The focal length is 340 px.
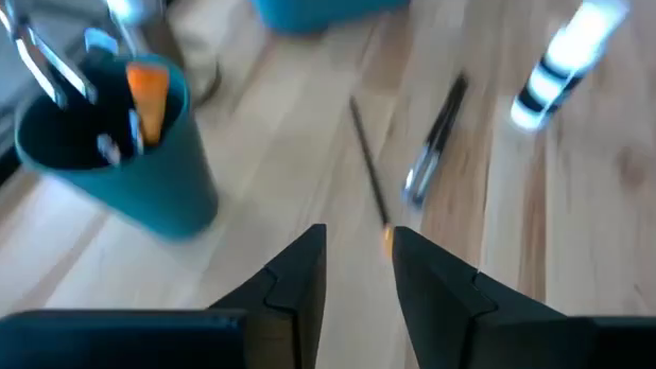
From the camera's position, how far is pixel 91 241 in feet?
0.807

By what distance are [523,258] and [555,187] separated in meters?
0.072

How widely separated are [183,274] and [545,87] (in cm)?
30.4

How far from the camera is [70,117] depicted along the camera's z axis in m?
0.185

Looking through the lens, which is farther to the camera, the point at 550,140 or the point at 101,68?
the point at 550,140

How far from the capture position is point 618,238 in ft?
0.808

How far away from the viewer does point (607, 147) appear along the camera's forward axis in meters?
0.289

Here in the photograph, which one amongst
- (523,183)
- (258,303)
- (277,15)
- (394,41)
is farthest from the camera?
(394,41)

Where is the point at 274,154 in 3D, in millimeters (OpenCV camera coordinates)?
(-44, -25, 286)

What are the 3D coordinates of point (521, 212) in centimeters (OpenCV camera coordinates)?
(14.7, 2.1, 25.8)

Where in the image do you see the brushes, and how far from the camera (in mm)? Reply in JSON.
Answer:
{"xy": [432, 142], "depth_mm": 288}

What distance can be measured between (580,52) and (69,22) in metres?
0.499

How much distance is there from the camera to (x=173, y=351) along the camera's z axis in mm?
35

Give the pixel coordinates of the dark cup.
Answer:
(127,153)

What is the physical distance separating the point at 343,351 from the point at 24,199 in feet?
0.870

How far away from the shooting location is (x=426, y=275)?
0.258 ft

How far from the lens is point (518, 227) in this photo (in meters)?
0.251

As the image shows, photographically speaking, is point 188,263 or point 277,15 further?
point 277,15

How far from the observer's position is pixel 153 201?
0.607ft
